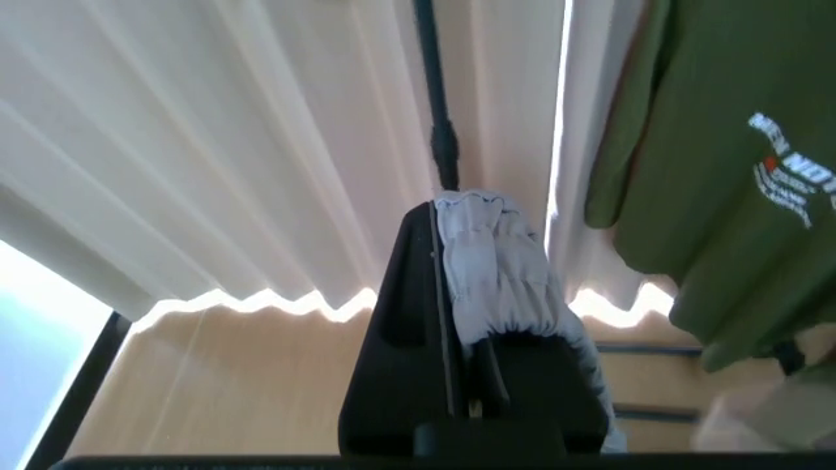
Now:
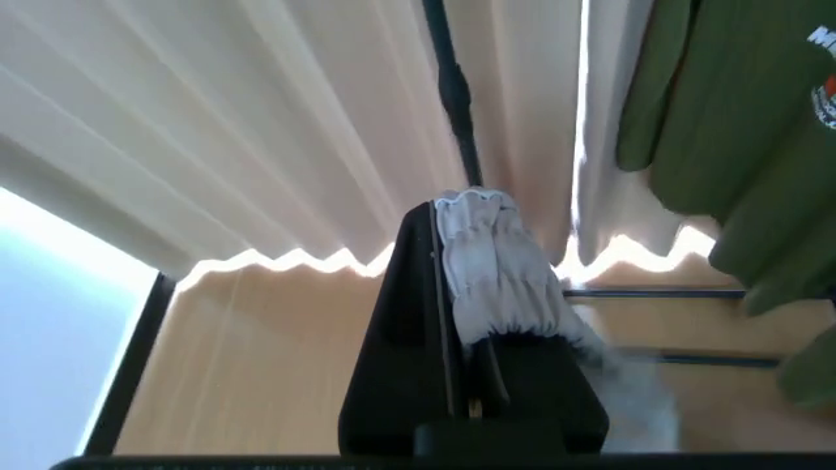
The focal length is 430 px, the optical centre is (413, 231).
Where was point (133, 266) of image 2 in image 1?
[86, 305]
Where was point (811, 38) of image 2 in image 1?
[751, 122]
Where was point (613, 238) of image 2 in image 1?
[580, 291]
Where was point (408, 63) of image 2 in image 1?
[396, 117]
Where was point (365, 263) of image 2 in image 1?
[335, 307]
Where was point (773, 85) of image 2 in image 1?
[722, 159]
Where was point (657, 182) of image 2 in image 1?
[621, 240]
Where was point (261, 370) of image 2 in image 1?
[217, 419]
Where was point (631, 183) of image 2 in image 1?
[597, 241]
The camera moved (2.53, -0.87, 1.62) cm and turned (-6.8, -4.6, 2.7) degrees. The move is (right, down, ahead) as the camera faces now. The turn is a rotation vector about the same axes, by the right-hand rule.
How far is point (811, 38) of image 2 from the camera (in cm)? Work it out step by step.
In image 1: (751, 122)
Lens distortion: small
Corrected for the turn = (751, 122) rotated by (6.8, 4.6, -2.7) degrees = (820, 37)
Parallax in x = 820 - 811 = 9 px, too small to triangulate
Depth: about 41.6 cm
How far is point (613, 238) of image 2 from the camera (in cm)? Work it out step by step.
In image 1: (580, 291)
Lens distortion: small
Corrected for the turn = (580, 291) rotated by (6.8, 4.6, -2.7) degrees = (621, 232)
Parallax in x = 621 - 613 = 8 px, too small to triangulate
Depth: about 111.1 cm
